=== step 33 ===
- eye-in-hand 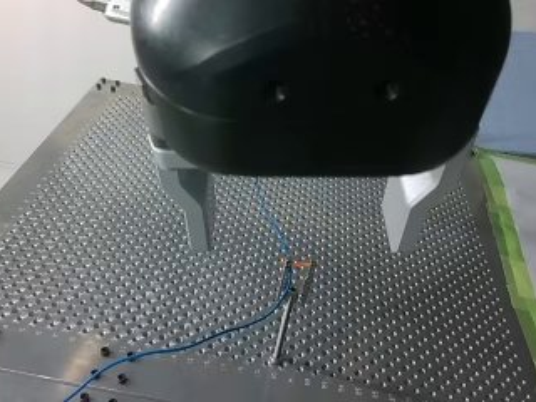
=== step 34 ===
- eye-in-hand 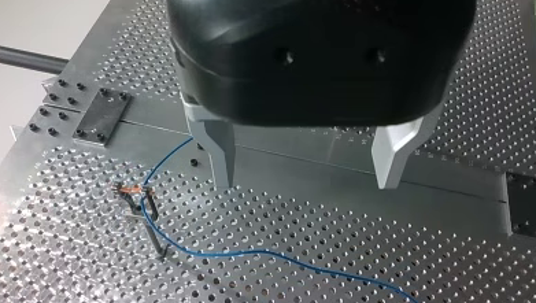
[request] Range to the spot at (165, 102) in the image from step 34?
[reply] 655mm.
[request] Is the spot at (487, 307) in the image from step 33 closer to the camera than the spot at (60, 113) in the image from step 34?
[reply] No.
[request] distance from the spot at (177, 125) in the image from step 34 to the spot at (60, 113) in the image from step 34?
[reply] 174mm.
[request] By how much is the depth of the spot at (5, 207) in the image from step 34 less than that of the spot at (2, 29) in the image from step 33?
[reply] 1031mm.
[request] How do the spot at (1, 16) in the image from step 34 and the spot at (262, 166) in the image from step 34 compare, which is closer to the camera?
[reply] The spot at (262, 166) in the image from step 34.
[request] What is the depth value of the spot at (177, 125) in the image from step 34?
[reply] 632mm.
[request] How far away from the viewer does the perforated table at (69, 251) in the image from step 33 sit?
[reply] 701mm.
